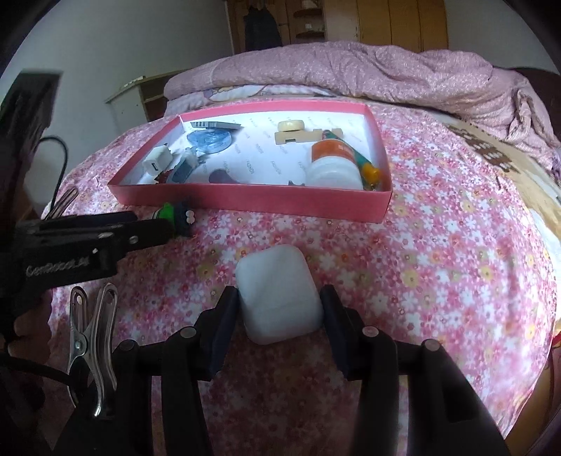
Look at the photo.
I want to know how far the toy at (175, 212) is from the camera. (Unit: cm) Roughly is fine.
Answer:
It's about 16 cm away.
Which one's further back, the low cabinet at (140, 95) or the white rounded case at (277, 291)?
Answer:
I'd go with the low cabinet.
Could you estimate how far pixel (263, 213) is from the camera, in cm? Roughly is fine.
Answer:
17 cm or so.
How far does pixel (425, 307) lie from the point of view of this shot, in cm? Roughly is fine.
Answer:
Around 11 cm.
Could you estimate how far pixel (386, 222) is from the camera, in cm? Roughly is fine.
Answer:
Close to 15 cm.
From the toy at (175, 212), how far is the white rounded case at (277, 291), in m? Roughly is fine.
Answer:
Looks like 0.11 m.
